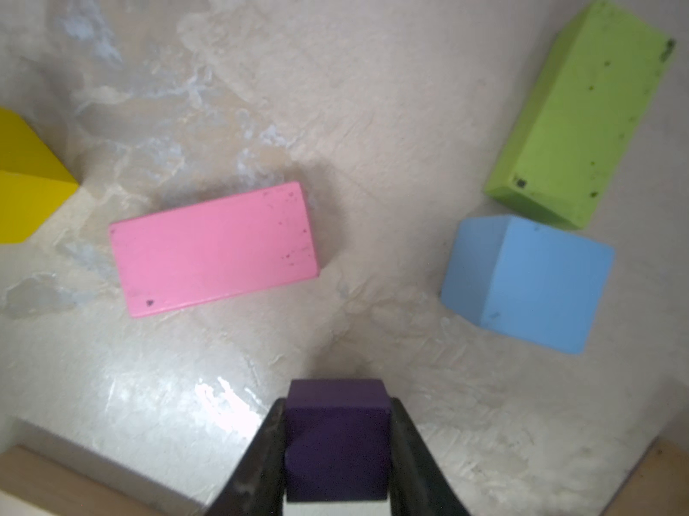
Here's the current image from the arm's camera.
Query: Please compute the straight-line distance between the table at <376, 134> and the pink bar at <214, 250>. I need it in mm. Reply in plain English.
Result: Looks like 67 millimetres.
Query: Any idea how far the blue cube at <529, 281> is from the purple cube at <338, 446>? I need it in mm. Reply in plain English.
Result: Close to 70 millimetres.
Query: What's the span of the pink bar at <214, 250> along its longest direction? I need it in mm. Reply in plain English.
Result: Looks like 62 millimetres.
